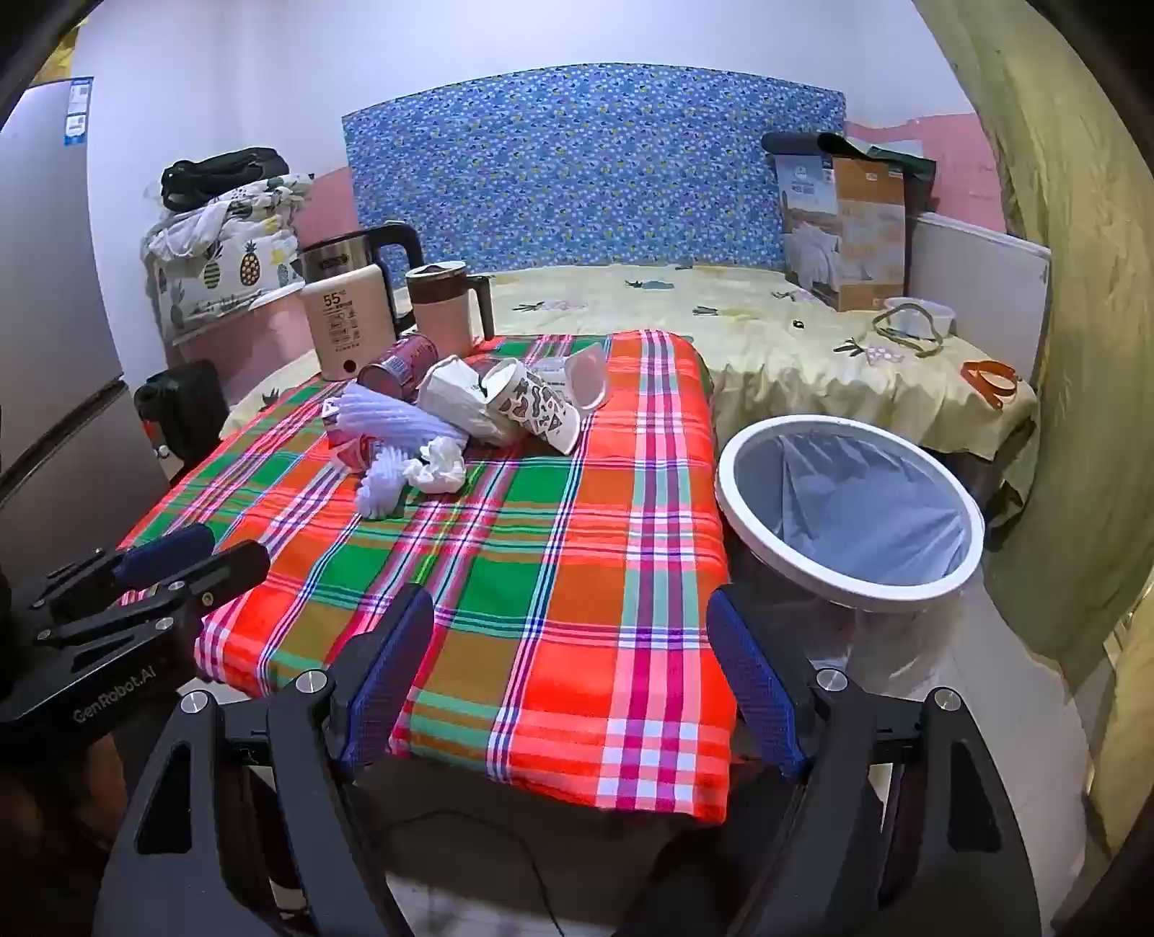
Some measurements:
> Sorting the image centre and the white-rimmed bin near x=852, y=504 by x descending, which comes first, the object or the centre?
the object
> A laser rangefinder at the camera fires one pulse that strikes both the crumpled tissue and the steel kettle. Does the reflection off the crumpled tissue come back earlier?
yes
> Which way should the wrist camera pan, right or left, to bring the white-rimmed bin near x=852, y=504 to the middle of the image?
right
